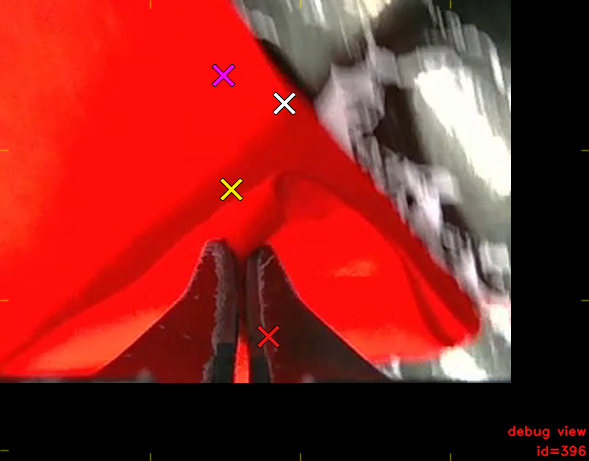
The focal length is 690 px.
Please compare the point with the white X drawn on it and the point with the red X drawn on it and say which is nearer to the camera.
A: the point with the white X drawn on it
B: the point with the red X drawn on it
B
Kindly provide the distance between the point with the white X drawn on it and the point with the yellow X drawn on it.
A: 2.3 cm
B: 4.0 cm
B
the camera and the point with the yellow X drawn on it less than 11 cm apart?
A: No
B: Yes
A
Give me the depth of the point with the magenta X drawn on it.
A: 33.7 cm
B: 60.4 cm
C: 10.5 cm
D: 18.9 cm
D
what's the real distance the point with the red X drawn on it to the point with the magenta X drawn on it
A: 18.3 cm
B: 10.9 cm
B
